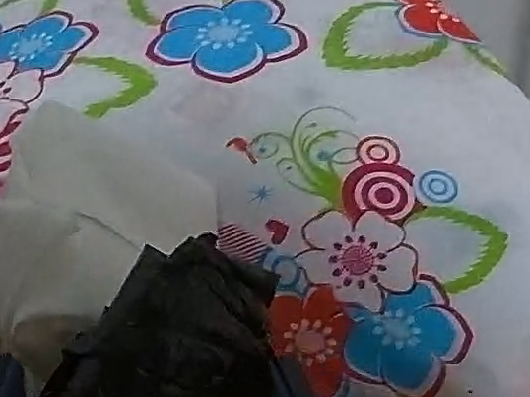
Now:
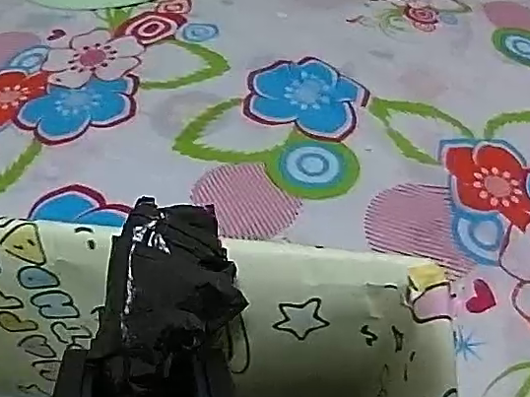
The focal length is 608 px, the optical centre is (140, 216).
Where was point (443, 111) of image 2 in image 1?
out of view
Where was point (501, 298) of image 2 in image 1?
out of view
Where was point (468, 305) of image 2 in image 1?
out of view
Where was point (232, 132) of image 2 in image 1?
out of view
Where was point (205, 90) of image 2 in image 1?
out of view
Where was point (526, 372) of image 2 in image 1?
out of view
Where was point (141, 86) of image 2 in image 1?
out of view
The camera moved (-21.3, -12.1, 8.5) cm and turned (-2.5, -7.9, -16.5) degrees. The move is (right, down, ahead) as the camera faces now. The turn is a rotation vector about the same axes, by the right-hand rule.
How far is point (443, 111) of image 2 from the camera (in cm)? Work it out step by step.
Same point in image 1: out of view, so can't triangulate
Depth by eye ≈ 32.5 cm
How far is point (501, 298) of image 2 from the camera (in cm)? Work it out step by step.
Same point in image 1: out of view, so can't triangulate
Depth by eye ≈ 23.1 cm
